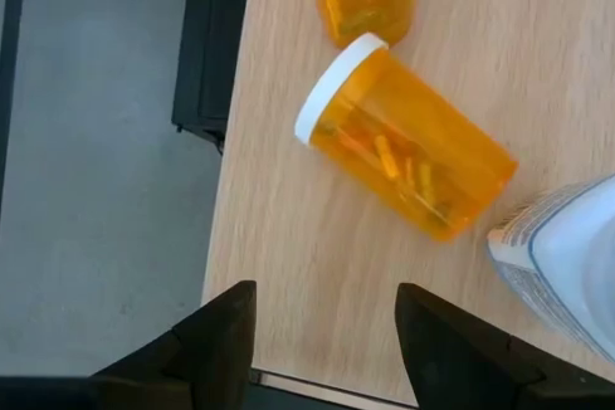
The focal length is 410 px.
what in-plane offset gets the end effector aligned with the white bottle near [603, 272] in the wrist cam view
Tell me briefly.
Answer: Shift it 5.6cm right and 1.8cm up.
